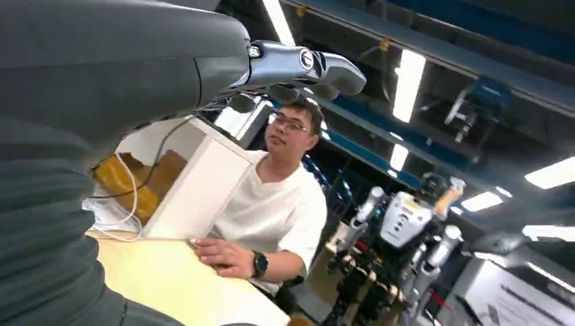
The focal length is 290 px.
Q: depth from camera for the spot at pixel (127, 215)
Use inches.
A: The depth is 23.7 in.
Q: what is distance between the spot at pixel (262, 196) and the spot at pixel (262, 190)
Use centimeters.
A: roughly 1.9 cm
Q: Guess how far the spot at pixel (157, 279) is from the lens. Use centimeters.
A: It's about 49.9 cm away.
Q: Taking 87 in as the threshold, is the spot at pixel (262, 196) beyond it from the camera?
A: No.
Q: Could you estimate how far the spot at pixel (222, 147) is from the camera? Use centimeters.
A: I'd say 64.5 cm.
